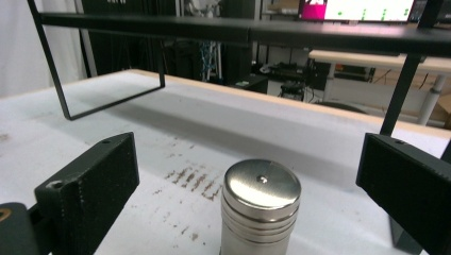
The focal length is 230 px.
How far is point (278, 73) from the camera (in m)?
2.977
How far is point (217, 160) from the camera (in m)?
0.271
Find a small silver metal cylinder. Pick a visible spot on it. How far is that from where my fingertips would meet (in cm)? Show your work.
Where the fingertips would meet: at (243, 140), depth ≈ 11.2 cm
Small silver metal cylinder: at (261, 209), depth ≈ 10.4 cm
Forward = object depth - fingertip depth = 10.4 - 11.2 = -0.8 cm
Right of the fingertips ≈ 0.7 cm
Down from the fingertips ≈ 3.1 cm
Total distance = √(forward² + right² + down²) = √((-0.8)² + 0.7² + 3.1²) = 3.3 cm
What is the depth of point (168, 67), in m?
1.925
